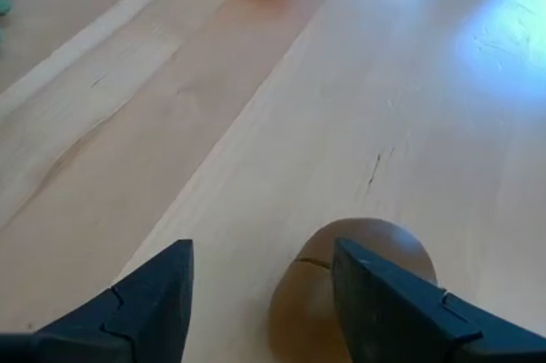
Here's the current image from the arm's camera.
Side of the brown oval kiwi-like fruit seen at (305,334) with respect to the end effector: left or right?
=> Right.
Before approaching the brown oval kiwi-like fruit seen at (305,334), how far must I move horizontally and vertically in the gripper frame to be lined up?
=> Right by 18 millimeters; down by 32 millimeters.
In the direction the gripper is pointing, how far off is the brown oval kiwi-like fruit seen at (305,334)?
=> 8 millimeters.
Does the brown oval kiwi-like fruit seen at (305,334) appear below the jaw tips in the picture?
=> Yes.
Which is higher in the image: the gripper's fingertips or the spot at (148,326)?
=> The gripper's fingertips.
